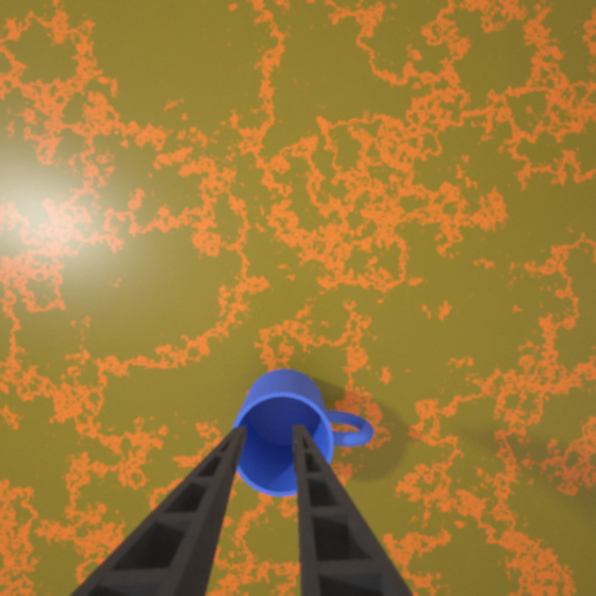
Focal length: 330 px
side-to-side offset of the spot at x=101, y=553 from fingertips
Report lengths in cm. My estimate is 16.7 cm to the left.
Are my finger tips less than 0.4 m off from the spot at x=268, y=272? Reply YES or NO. YES
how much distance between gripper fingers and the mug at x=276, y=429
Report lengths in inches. approx 7.1 in
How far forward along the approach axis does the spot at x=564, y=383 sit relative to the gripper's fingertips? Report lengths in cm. The spot at x=564, y=383 is 16.8 cm ahead.
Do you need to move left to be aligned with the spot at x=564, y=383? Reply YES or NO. NO
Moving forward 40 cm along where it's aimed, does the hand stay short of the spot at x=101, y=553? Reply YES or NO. NO
